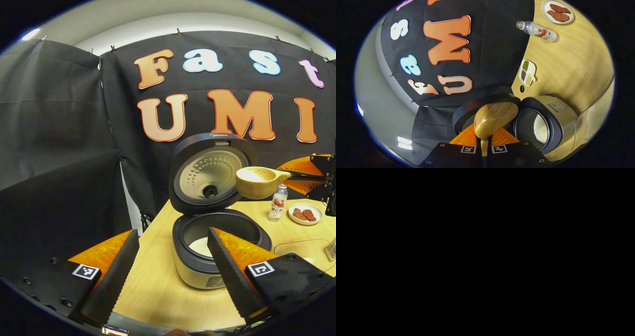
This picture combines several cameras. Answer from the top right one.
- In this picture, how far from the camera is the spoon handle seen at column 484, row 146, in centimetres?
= 7.4
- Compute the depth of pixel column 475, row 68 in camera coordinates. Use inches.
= 25.4
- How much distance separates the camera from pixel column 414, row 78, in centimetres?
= 66.3
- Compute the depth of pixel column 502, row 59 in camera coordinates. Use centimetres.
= 60.2
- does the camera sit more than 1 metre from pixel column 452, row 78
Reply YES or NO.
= NO
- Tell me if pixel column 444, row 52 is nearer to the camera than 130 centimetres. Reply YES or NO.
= YES
